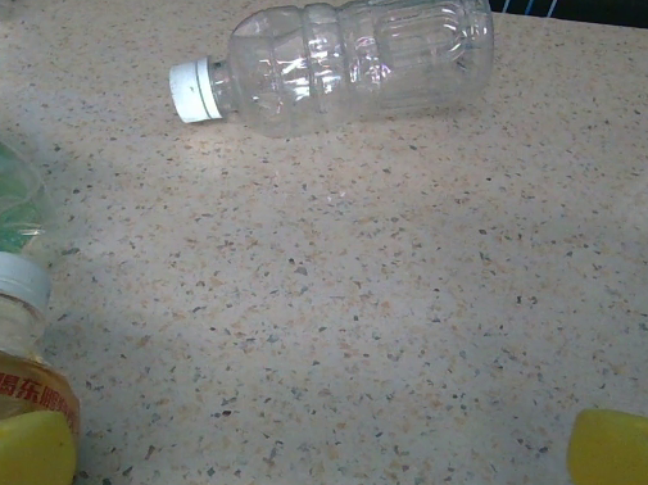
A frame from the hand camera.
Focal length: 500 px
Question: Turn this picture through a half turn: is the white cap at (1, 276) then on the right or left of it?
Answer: right

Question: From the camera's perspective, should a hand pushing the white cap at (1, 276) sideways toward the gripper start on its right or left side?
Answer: left

